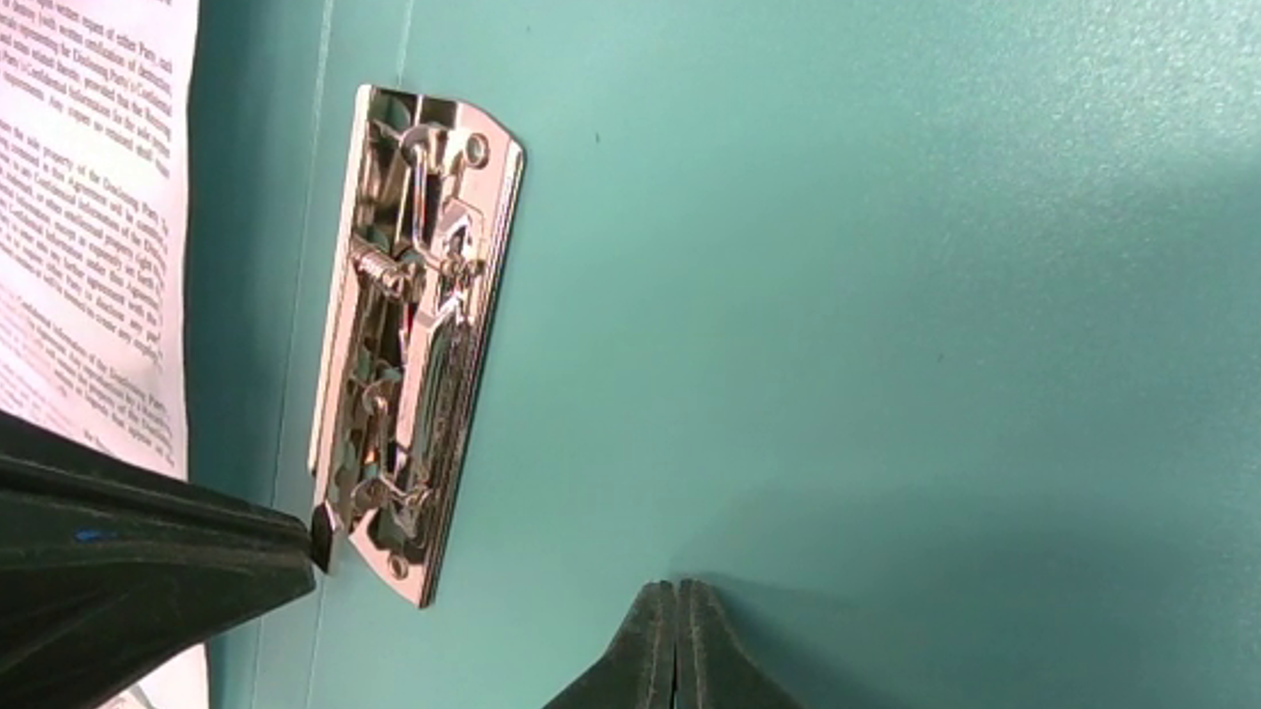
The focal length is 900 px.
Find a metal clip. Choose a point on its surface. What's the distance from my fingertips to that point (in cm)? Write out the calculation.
Where the fingertips would meet: pixel (680, 606), depth: about 14.9 cm
Metal clip: pixel (436, 170), depth: about 15.6 cm
Forward = object depth - fingertip depth = 15.6 - 14.9 = 0.7 cm
Right of the fingertips: about -4.2 cm
Down from the fingertips: about -7.5 cm
Distance = sqrt(forward^2 + right^2 + down^2) = sqrt(0.7^2 + (-4.2)^2 + (-7.5)^2) = 8.6 cm
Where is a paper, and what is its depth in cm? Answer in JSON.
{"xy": [74, 19], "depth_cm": 20.6}
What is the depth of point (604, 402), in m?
0.149
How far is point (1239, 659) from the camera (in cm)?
10.7
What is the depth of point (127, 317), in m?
0.223
